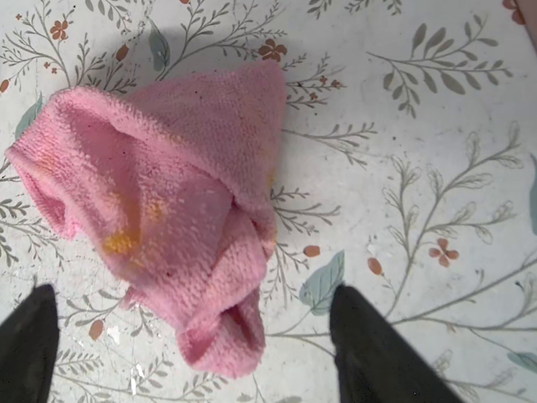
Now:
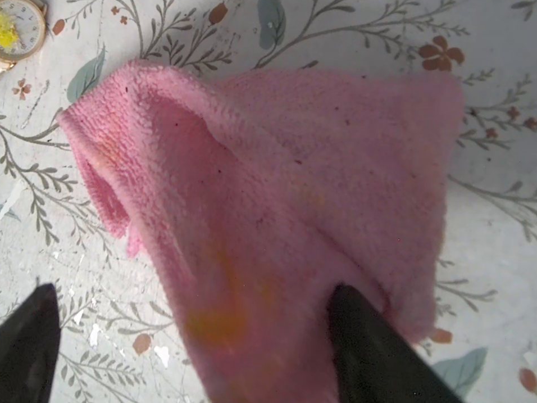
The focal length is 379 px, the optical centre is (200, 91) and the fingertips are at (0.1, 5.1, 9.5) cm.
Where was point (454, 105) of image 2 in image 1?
[275, 77]
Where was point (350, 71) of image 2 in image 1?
[208, 70]
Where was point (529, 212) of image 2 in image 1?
[347, 144]
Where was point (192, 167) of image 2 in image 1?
[102, 149]
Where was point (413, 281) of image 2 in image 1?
[244, 175]
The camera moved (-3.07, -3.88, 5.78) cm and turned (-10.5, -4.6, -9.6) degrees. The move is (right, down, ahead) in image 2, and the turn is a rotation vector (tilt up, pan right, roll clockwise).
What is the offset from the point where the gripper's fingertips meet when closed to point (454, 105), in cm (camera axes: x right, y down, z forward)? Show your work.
Match in image 1: (275, 77)
Lens distortion: small
Without the rotation = (275, 77) rotated by (10.5, 4.6, 9.6) degrees = (316, 22)
Parallax in x = 316 - 454 = -138 px
Pixels from centre = 316 - 200 = 116 px
Depth = (focal length × move right - pixels from centre × move ahead) / parallax = (379 × (-3.07) - 116 × 5.78) / (-138) = (-1163.53 - 670.48) / (-138) = -1834.01 / (-138) = 13.3 cm
Right of the camera = (x - centre x) × depth / focal length = (454 - 200) × 13.3 / 379 = 8.9 cm
Down from the camera = (y - centre y) × depth / focal length = (105 - 91) × 13.3 / 379 = 0.5 cm
Offset = (right, down, depth) - fingertips = (8.9, 0.5, 13.3) - (0.1, 5.1, 9.5) = (8.8, -4.6, 3.8) cm
Would the fingertips close on that exact spot? no
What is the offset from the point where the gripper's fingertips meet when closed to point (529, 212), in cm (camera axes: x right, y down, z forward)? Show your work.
Match in image 1: (347, 144)
Lens distortion: small
Without the rotation = (347, 144) rotated by (10.5, 4.6, 9.6) degrees = (375, 102)
Parallax in x = 375 - 529 = -154 px
Pixels from centre = 375 - 200 = 175 px
Depth = (focal length × move right - pixels from centre × move ahead) / parallax = (379 × (-3.07) - 175 × 5.78) / (-154) = (-1163.53 - 1011.5) / (-154) = -2175.03 / (-154) = 14.1 cm
Right of the camera ≈ 12.3 cm
Down from the camera ≈ 4.2 cm
Offset = (right, down, depth) - fingertips = (12.3, 4.2, 14.1) - (0.1, 5.1, 9.5) = (12.2, -0.9, 4.6) cm
Would the fingertips close on that exact spot? no
